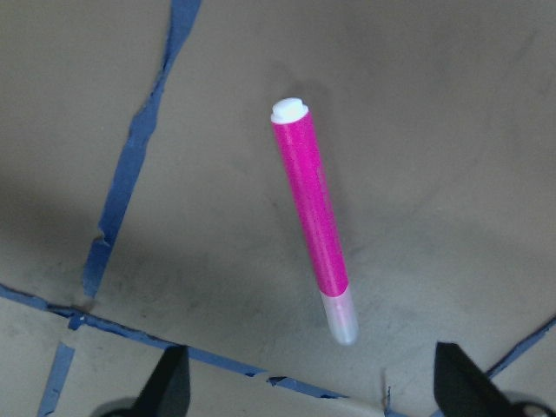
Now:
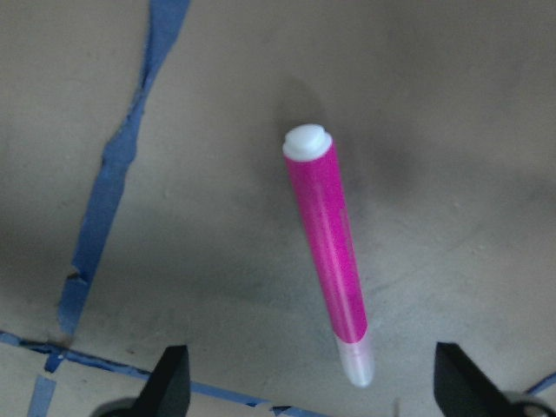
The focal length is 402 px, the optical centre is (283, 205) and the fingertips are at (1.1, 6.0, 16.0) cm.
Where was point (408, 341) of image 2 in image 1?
[386, 303]
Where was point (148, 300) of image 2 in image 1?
[160, 262]
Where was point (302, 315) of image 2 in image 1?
[292, 278]
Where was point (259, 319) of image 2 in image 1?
[255, 282]
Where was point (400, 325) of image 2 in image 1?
[378, 285]
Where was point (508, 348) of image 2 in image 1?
[477, 312]
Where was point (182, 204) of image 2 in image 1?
[191, 169]
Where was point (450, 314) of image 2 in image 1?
[420, 274]
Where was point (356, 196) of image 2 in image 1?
[332, 162]
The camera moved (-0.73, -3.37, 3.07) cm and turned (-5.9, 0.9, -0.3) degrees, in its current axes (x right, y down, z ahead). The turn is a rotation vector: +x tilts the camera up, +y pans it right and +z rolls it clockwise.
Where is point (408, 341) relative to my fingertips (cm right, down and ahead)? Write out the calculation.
Match in image 1: (386, 303)
Lens distortion: small
Corrected for the turn = (386, 303) rotated by (5.9, -0.9, 0.3) degrees = (377, 260)
Parallax in y = 260 - 341 = -81 px
Pixels from centre = 260 - 205 = 55 px
Depth = (focal length * move down - pixels from centre * move ahead) / parallax = (402 * (-3.37) - 55 * 3.07) / (-81) = (-1354.74 - 168.85) / (-81) = -1523.59 / (-81) = 18.8 cm
Right of the camera = (x - centre x) * depth / focal length = (408 - 283) * 18.8 / 402 = 5.8 cm
Down from the camera = (y - centre y) * depth / focal length = (341 - 205) * 18.8 / 402 = 6.4 cm
Offset = (right, down, depth) - fingertips = (5.8, 6.4, 18.8) - (1.1, 6.0, 16.0) = (4.7, 0.4, 2.8) cm
Between the fingers? no
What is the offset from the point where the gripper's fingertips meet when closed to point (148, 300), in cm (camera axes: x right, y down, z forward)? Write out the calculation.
Match in image 1: (160, 262)
Lens distortion: small
Corrected for the turn = (160, 262) rotated by (5.9, -0.9, 0.3) degrees = (154, 220)
Parallax in y = 220 - 300 = -80 px
Pixels from centre = 220 - 205 = 15 px
Depth = (focal length * move down - pixels from centre * move ahead) / parallax = (402 * (-3.37) - 15 * 3.07) / (-80) = (-1354.74 - 46.05) / (-80) = -1400.79 / (-80) = 17.5 cm
Right of the camera = (x - centre x) * depth / focal length = (148 - 283) * 17.5 / 402 = -5.9 cm
Down from the camera = (y - centre y) * depth / focal length = (300 - 205) * 17.5 / 402 = 4.1 cm
Offset = (right, down, depth) - fingertips = (-5.9, 4.1, 17.5) - (1.1, 6.0, 16.0) = (-7.0, -1.9, 1.5) cm
Between the fingers? no
